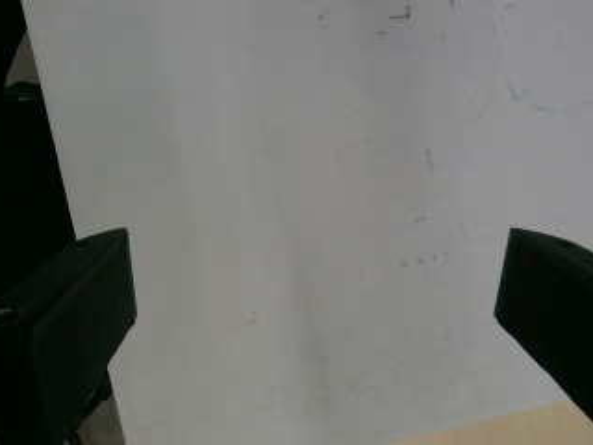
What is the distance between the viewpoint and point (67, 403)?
6.7cm

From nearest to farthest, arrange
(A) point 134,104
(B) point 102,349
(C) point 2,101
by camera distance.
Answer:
(B) point 102,349 → (A) point 134,104 → (C) point 2,101

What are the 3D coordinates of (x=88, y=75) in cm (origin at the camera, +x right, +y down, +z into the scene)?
(-13.4, -9.5, 25.2)

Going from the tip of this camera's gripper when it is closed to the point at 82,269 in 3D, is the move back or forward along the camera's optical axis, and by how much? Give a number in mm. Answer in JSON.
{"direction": "back", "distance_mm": 38}

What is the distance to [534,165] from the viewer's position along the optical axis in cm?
27.8

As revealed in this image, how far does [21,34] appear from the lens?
0.440 meters

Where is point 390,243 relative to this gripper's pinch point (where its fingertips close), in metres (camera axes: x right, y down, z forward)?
(0.058, 0.008, 0.157)

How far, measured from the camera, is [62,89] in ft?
0.825

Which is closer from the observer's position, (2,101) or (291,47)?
(291,47)

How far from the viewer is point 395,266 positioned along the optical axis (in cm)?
27.1

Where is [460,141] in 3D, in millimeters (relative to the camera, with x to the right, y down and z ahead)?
(109, -54, 273)

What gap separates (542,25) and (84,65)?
30.4cm

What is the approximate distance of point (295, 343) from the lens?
0.266 m

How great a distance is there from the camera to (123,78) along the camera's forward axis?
25.4cm

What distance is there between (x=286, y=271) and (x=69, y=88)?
0.603 feet

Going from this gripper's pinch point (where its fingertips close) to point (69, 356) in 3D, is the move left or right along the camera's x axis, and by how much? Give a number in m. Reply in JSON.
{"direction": "left", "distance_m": 0.042}

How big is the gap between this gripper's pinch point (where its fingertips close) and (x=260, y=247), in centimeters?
15.4

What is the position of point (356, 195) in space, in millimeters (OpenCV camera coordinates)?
(39, -18, 268)

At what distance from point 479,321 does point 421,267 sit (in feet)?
0.177

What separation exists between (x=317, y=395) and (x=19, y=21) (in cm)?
49.8

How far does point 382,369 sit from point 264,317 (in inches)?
3.41

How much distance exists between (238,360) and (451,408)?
0.147m

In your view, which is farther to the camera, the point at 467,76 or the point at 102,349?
the point at 467,76

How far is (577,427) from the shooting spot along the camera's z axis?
0.283m

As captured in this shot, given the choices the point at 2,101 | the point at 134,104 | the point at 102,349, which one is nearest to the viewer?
the point at 102,349

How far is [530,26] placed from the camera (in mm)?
275

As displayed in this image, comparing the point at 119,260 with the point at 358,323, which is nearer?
the point at 119,260
